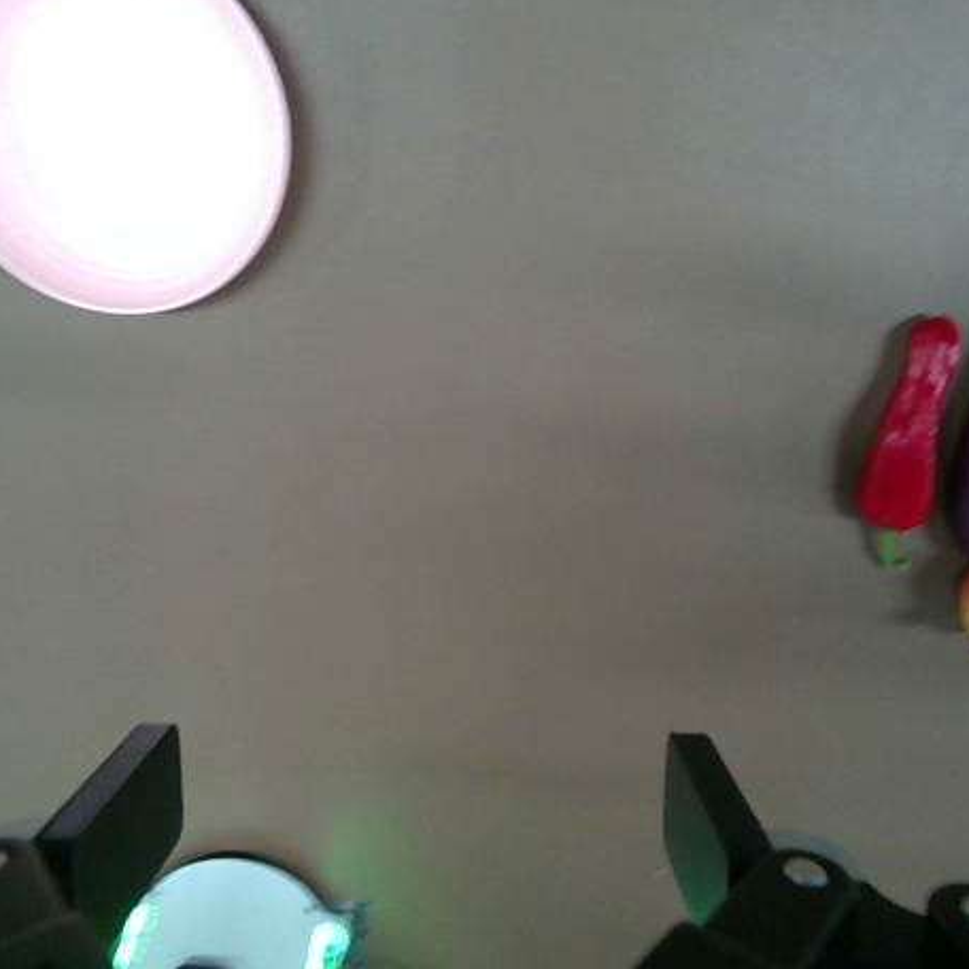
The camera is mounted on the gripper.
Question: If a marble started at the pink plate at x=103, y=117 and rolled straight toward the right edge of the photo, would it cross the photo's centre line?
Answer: yes

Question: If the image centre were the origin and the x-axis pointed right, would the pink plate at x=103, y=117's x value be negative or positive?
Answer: negative

